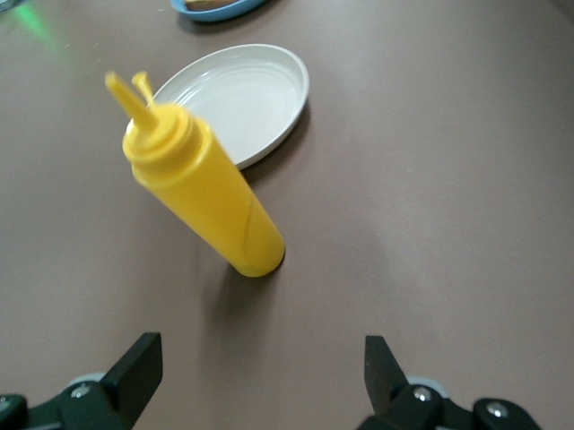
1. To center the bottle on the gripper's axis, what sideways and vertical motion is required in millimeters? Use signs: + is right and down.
[-41, -86]
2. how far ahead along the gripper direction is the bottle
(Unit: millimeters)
9
